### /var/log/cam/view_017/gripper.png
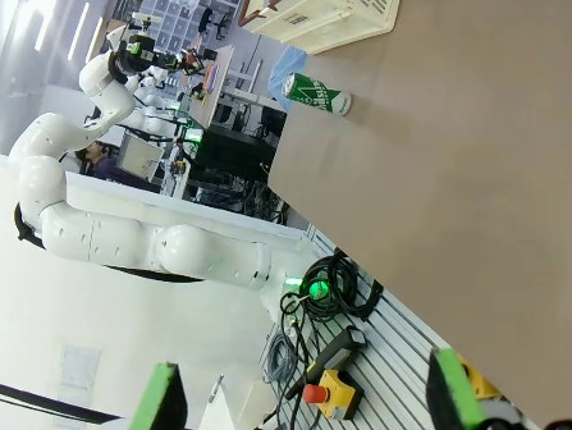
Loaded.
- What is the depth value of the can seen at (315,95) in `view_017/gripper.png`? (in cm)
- 98.7 centimetres.
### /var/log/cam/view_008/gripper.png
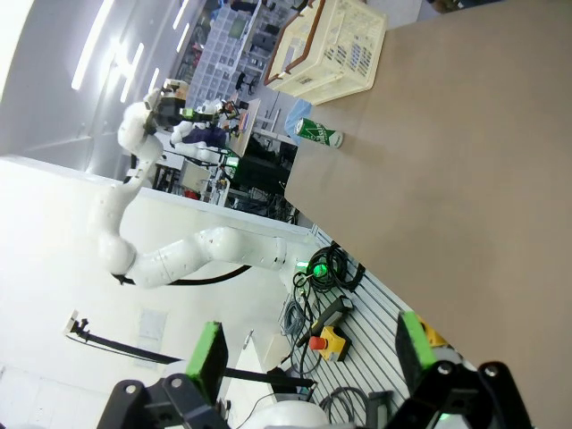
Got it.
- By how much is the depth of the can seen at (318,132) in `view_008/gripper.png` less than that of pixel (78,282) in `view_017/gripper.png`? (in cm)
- 30.8 centimetres.
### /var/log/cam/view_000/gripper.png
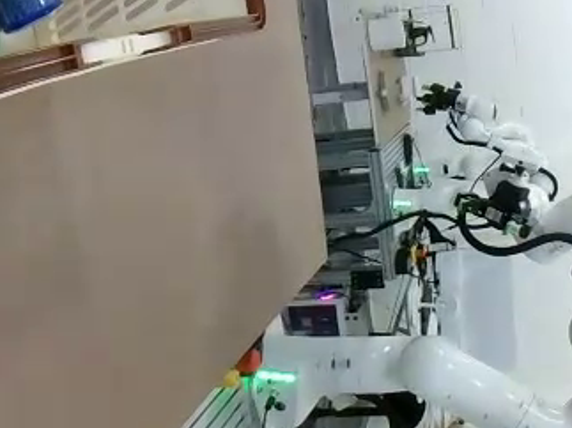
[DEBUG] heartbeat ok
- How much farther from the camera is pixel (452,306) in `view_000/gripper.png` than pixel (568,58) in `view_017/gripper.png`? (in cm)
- 252.6 centimetres.
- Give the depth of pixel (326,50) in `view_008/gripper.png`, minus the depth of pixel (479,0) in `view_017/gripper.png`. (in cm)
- 11.6 centimetres.
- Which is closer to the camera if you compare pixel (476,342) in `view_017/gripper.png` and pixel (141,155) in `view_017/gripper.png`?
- Pixel (476,342) in `view_017/gripper.png`.
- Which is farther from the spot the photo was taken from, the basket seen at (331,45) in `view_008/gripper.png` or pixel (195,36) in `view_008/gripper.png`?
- Pixel (195,36) in `view_008/gripper.png`.
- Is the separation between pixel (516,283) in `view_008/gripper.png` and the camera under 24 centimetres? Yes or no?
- No.
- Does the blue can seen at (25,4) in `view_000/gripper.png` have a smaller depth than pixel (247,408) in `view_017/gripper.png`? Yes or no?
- Yes.
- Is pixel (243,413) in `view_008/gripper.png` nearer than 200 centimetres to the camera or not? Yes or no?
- Yes.
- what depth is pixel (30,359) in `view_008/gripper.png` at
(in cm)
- 126.4 centimetres.
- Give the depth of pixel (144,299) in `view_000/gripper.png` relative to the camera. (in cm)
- 65.7 centimetres.
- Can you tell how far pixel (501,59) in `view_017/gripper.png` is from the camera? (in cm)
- 56.5 centimetres.
